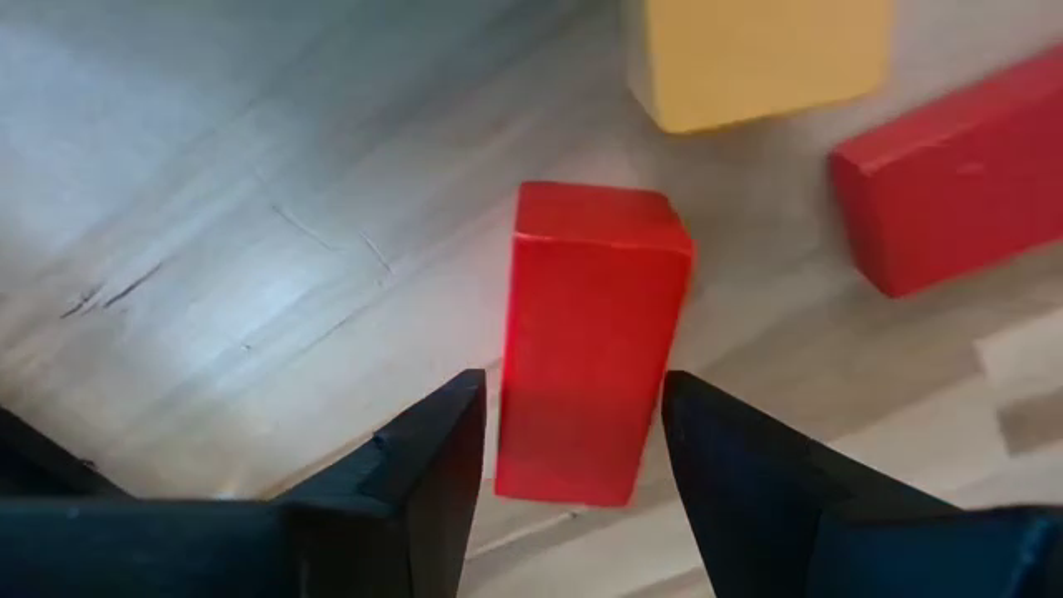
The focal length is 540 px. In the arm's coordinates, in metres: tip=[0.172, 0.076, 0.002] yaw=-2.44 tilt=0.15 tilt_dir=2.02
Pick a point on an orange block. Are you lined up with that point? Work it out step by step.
Orange block: at (764, 60)
Going straight down, the gripper lands at: (584, 398)
Gap right in the image ≈ 0.021 m
Gap up in the image ≈ 0.063 m
Image right, in the arm's axes = (cos(yaw), sin(yaw)) = (cos(-2.44), sin(-2.44)) = (-0.764, -0.645)
Image up, in the arm's axes = (-sin(yaw), cos(yaw)) = (0.645, -0.764)
Move = gap right * image right + gap up * image up = 0.021 * (-0.764, -0.645) + 0.063 * (0.645, -0.764) = (0.025, -0.062) m
Goal = tip + move = (0.172, 0.076) + (0.025, -0.062) = (0.197, 0.014) m
Length of the move = sqrt(0.025^2 + (-0.062)^2) = 0.067 m
Lined up (within 0.02 m)? 0.067 >= 0.02, so no
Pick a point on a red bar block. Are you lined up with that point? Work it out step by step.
Red bar block: at (585, 339)
Going straight down, the gripper lands at: (584, 398)
Gap right in the image ≈ 0.000 m
Gap up in the image ≈ 0.018 m
Image right, in the arm's axes = (cos(yaw), sin(yaw)) = (cos(-2.44), sin(-2.44)) = (-0.764, -0.645)
Image up, in the arm's axes = (-sin(yaw), cos(yaw)) = (0.645, -0.764)
Move = gap right * image right + gap up * image up = 0.000 * (-0.764, -0.645) + 0.018 * (0.645, -0.764) = (0.012, -0.014) m
Goal = tip + move = (0.172, 0.076) + (0.012, -0.014) = (0.184, 0.062) m
Length of the move = sqrt(0.012^2 + (-0.014)^2) = 0.018 m
Lined up (within 0.02 m)? 0.018 < 0.02, so yes
